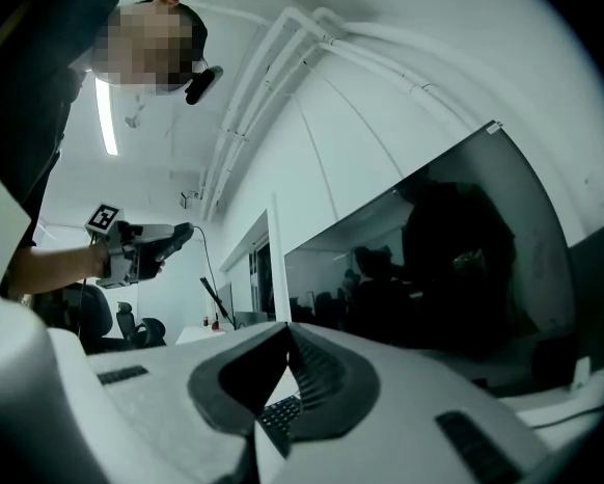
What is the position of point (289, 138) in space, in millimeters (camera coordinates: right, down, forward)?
(-95, -810, 1111)

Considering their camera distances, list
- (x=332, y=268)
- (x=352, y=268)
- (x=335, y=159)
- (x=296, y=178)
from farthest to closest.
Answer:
(x=296, y=178) > (x=335, y=159) > (x=332, y=268) > (x=352, y=268)

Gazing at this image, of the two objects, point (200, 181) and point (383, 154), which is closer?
point (383, 154)

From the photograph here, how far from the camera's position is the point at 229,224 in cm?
230.6

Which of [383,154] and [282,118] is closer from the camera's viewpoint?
[383,154]

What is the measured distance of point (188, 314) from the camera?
2091 millimetres

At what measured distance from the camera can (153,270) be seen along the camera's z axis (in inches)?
9.92

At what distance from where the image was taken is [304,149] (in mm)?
924

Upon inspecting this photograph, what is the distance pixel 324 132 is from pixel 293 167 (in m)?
0.309

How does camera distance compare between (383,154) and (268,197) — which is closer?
(383,154)

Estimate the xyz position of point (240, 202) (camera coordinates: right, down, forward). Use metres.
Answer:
(-0.814, -0.534, 1.970)

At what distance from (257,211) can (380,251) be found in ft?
4.236

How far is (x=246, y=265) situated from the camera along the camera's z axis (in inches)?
75.36

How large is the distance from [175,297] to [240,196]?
195.3 cm

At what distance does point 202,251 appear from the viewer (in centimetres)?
259.2

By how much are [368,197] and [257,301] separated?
4.950 feet

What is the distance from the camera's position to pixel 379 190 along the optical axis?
1.719 feet

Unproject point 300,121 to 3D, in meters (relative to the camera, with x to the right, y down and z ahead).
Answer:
(-0.003, -0.896, 1.009)

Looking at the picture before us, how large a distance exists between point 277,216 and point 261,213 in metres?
0.275

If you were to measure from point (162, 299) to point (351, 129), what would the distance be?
313.3 cm

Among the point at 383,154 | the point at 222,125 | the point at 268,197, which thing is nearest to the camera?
the point at 383,154

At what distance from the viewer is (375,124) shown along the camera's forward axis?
1.786 feet

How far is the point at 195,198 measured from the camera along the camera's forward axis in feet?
8.230
